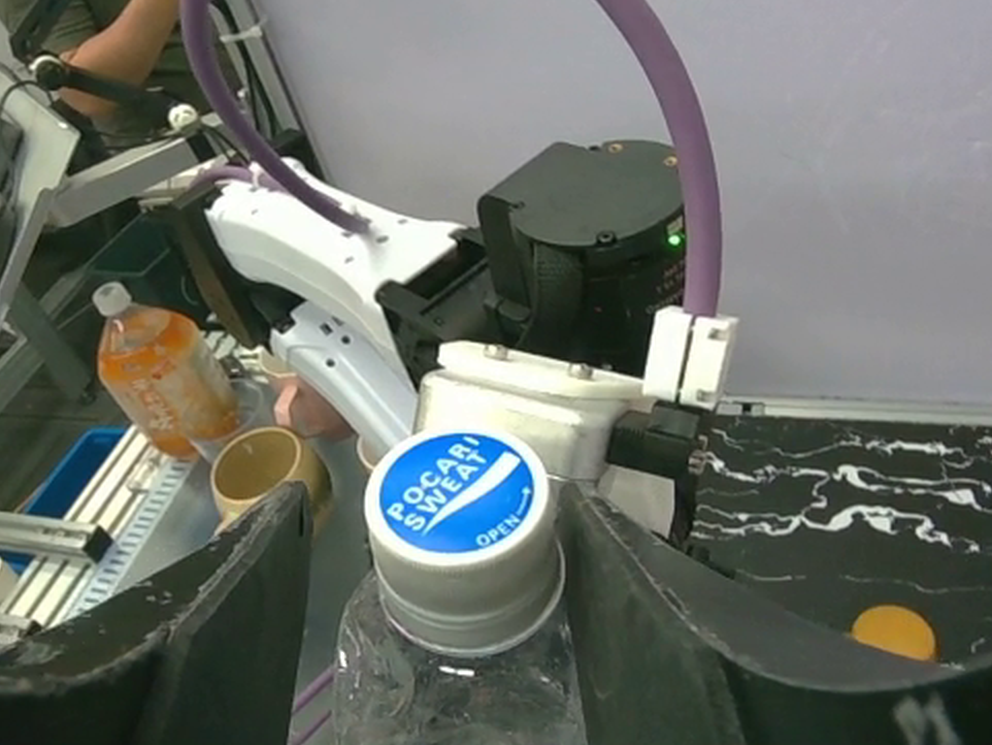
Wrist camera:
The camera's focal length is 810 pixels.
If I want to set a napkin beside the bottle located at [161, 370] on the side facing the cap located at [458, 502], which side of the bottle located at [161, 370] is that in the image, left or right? right
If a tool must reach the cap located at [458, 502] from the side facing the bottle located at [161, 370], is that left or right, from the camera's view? left
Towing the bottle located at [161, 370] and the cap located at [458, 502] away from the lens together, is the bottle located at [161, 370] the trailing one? no
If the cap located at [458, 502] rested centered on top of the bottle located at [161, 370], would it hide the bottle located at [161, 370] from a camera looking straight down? no
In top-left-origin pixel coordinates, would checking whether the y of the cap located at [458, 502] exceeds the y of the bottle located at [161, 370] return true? yes
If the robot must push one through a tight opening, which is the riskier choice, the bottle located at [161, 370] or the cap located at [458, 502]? the bottle
